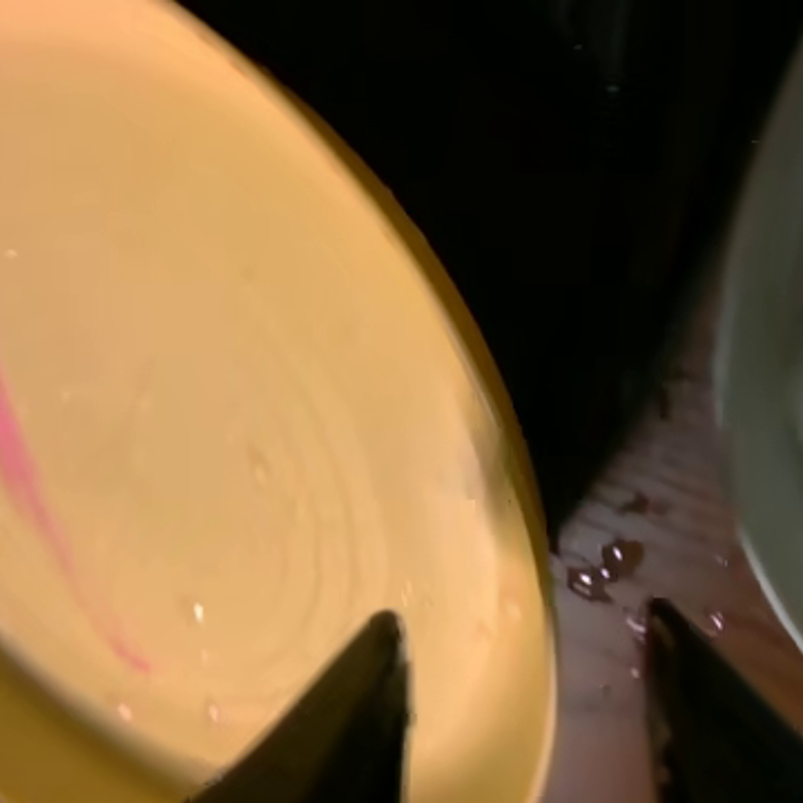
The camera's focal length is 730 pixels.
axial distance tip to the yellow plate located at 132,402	5.7 cm
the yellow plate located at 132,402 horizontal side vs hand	Left
